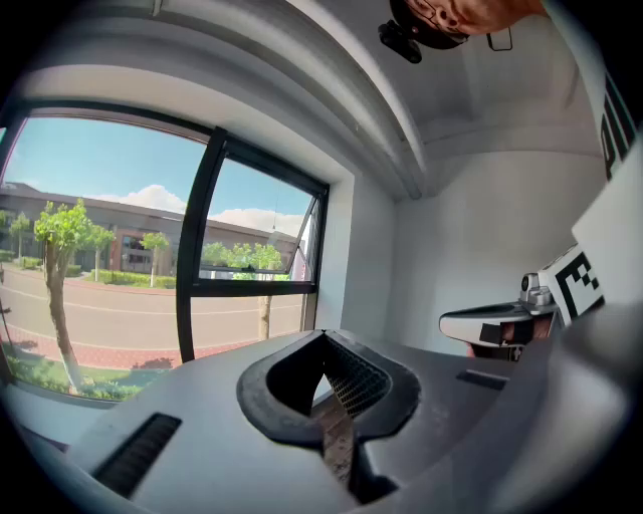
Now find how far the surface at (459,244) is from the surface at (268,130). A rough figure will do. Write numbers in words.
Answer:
One hundred ninety-five centimetres
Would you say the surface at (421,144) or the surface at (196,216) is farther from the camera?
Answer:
The surface at (421,144)
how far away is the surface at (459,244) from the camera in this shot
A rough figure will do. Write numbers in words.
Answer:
One hundred thirty centimetres
